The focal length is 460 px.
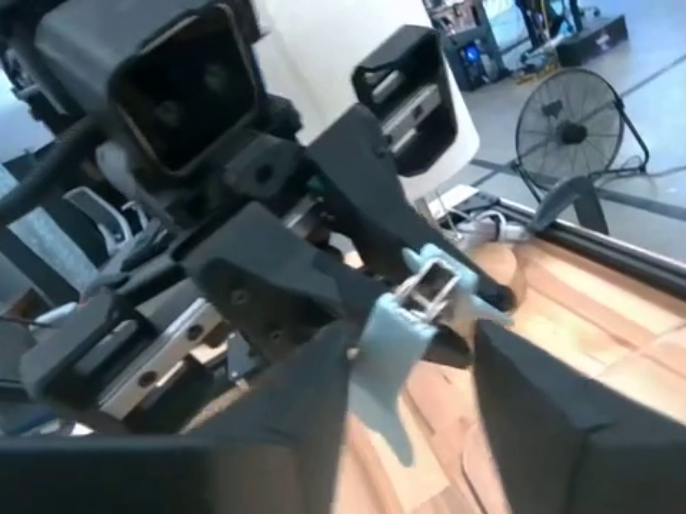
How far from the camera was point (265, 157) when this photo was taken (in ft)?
0.53

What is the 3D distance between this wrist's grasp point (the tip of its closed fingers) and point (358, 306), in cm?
2.5

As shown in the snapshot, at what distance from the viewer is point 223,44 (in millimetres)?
143

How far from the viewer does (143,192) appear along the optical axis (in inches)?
6.04

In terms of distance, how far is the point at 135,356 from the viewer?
15.3cm

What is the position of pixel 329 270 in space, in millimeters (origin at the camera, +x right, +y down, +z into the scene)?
(-4, 4, 137)

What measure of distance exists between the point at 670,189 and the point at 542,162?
55.5cm

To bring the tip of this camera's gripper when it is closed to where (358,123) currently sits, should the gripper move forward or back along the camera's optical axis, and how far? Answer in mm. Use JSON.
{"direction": "forward", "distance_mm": 49}

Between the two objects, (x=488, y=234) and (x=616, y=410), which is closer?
(x=616, y=410)

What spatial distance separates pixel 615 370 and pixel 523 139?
2003mm

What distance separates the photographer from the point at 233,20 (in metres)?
0.14

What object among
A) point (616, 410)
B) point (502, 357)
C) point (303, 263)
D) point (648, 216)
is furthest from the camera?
point (648, 216)

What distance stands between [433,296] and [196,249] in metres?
0.07

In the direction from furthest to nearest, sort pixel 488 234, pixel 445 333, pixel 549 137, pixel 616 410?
pixel 549 137 → pixel 488 234 → pixel 445 333 → pixel 616 410

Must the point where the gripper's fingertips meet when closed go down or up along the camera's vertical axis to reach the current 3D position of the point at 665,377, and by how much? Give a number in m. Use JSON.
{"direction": "down", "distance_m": 0.072}

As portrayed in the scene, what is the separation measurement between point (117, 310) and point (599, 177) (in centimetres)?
249.8

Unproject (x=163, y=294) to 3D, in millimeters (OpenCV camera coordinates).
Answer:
(-61, 13, 162)

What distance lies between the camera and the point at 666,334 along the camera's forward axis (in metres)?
0.36

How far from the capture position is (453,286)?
4.15 inches

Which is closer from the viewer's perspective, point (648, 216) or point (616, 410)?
point (616, 410)

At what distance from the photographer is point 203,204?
0.523ft

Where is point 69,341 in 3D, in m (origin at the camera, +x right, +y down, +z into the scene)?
(-0.078, 0.024, 0.136)

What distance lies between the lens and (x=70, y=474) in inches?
1.45

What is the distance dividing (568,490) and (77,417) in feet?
0.43

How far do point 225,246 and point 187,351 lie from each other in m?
0.04

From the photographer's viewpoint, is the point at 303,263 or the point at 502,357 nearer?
the point at 502,357

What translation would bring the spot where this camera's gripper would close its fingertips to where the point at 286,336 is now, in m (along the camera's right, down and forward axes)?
(-0.036, 0.008, 0.051)
